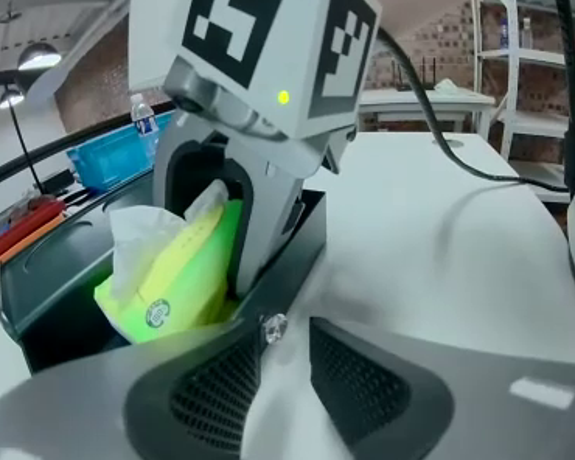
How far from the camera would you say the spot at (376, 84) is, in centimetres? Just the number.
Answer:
158.0
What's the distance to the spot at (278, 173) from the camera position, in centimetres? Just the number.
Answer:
11.5
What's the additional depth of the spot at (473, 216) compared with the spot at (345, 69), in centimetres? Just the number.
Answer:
14.9
